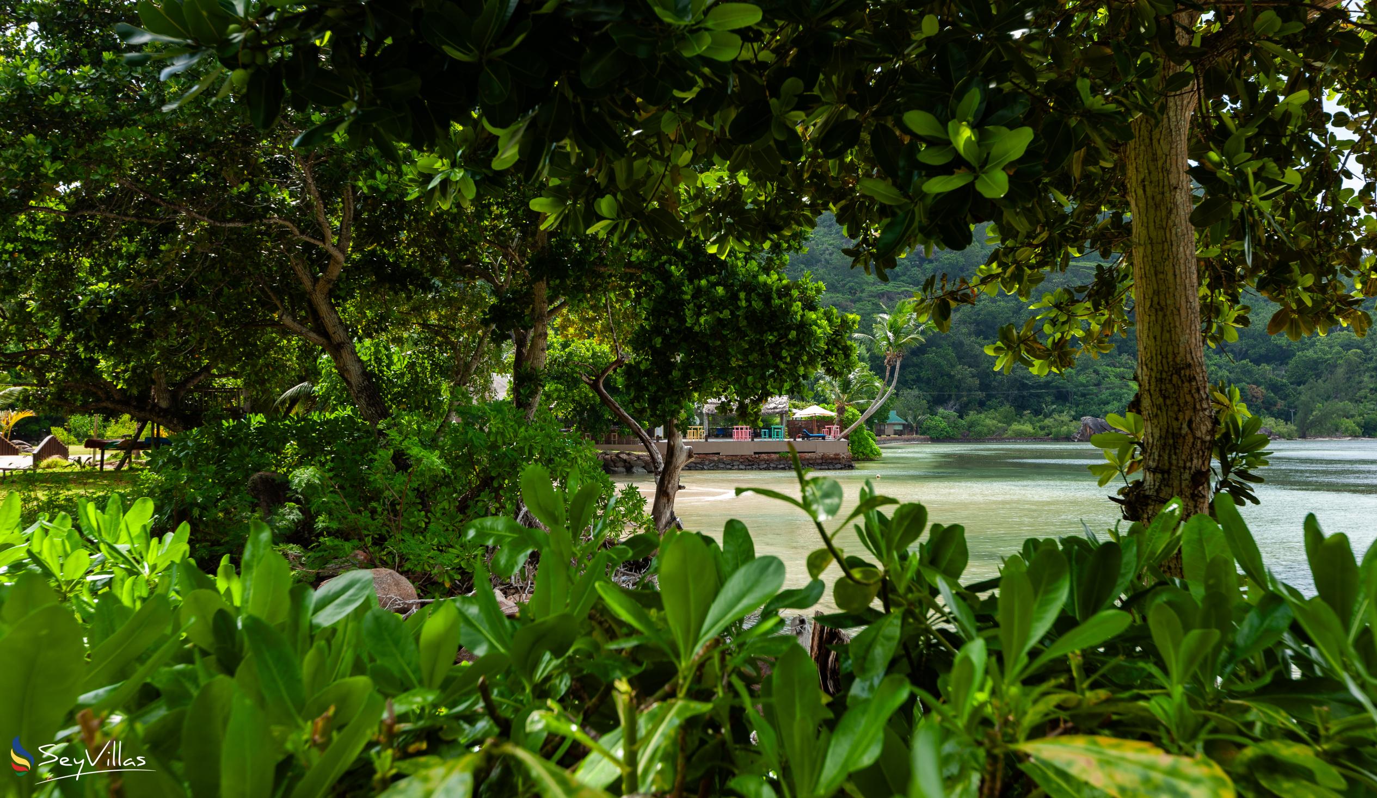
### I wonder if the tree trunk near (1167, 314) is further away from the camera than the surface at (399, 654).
yep

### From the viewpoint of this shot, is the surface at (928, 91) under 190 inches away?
yep

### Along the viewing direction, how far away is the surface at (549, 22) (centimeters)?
314.4 centimeters

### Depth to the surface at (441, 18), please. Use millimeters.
3037 millimeters

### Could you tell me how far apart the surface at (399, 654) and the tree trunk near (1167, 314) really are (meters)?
4.279 meters

